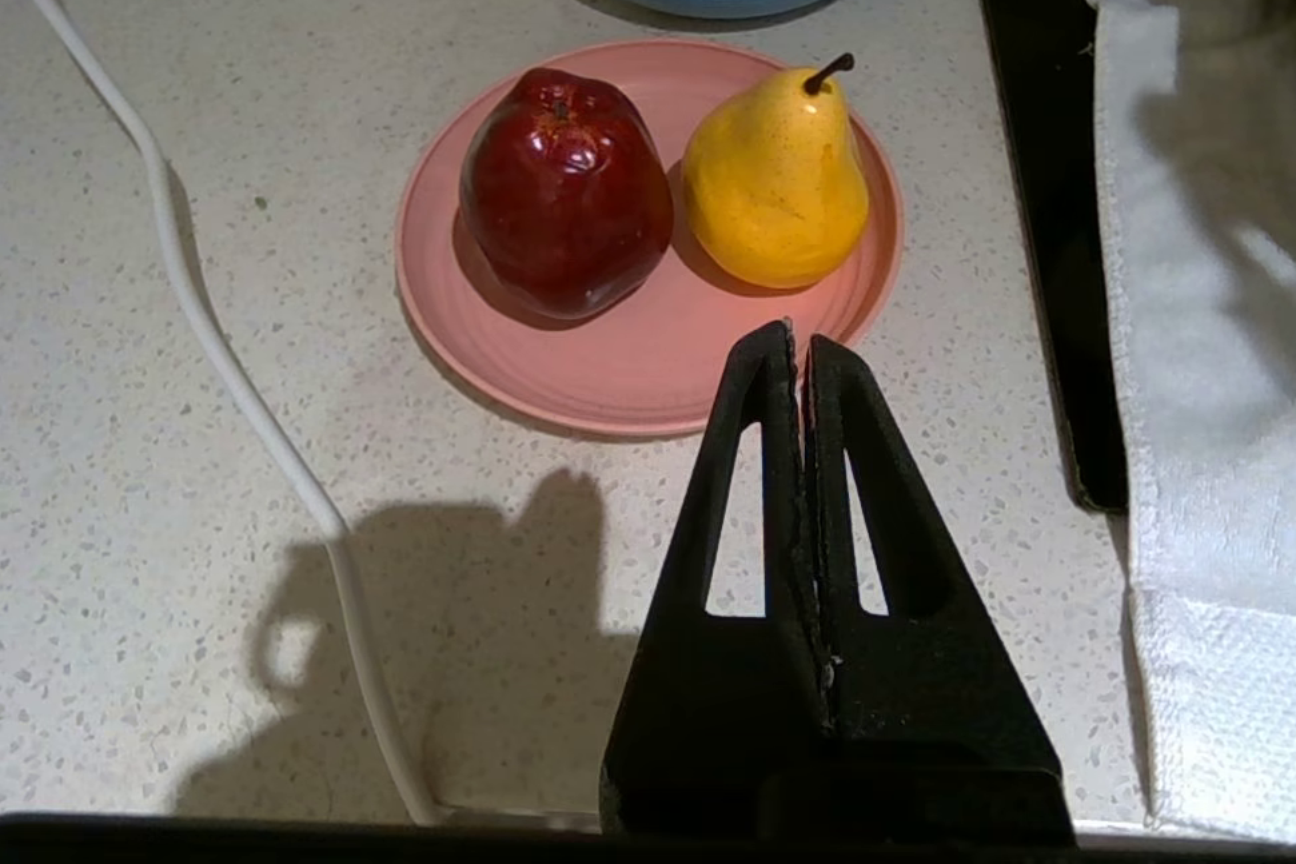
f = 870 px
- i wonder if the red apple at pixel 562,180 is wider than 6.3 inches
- Nope.
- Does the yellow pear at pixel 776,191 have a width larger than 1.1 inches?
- Yep.
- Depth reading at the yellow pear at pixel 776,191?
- 11.4 inches.
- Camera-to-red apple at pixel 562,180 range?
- 10.6 inches.
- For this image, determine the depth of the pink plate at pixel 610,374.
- 12.4 inches.
